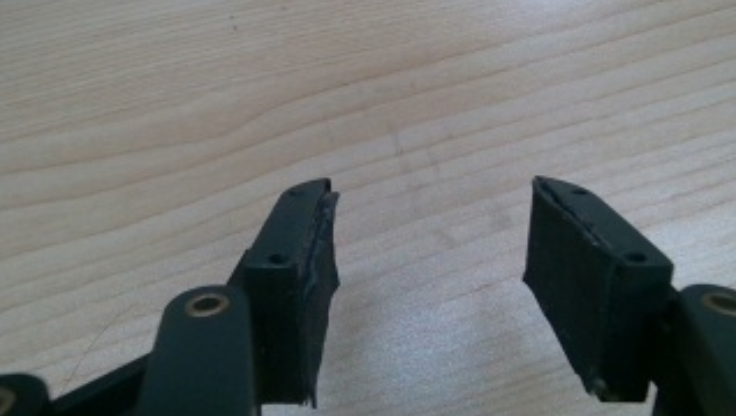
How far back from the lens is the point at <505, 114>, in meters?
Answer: Approximately 0.152 meters.
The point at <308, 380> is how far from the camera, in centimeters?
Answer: Roughly 7.8 centimeters from the viewpoint.
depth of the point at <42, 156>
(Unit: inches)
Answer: About 6.1 inches.
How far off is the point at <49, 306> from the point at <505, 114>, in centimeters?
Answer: 13.9 centimeters
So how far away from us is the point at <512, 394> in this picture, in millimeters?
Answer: The point at <512, 394> sits about 117 millimeters away.
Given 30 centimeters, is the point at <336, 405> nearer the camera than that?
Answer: Yes
